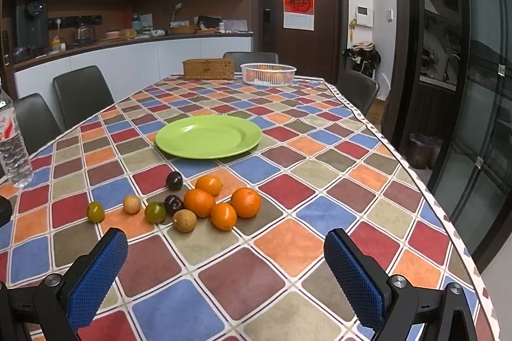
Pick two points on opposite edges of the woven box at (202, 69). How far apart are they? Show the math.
Physical size ≈ 25.9 cm
Endpoints: (182, 69), (234, 69)
Size in the image = 234 - 182 = 52 px
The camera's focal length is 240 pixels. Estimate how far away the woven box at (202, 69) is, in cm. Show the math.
Depth = focal length * physical size / size in the image = 240 * 25.9 / 52 = 119.5 cm
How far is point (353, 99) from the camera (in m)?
0.798
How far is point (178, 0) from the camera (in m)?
2.079
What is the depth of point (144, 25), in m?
2.245
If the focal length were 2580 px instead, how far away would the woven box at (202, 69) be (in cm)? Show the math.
Depth = focal length * physical size / size in the image = 2580 * 25.9 / 52 = 1285.0 cm
